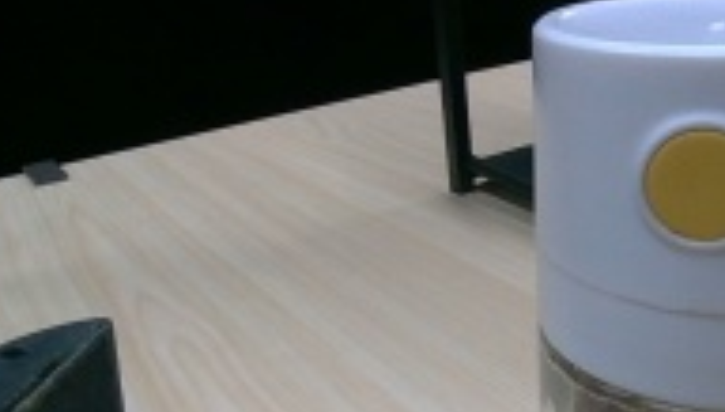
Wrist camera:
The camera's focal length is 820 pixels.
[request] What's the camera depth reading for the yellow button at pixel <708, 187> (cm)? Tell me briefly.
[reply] Roughly 10cm from the viewpoint.
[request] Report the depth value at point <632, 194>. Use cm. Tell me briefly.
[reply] 11cm, roughly.
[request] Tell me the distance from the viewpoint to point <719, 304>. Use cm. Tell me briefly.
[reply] 11cm, roughly.
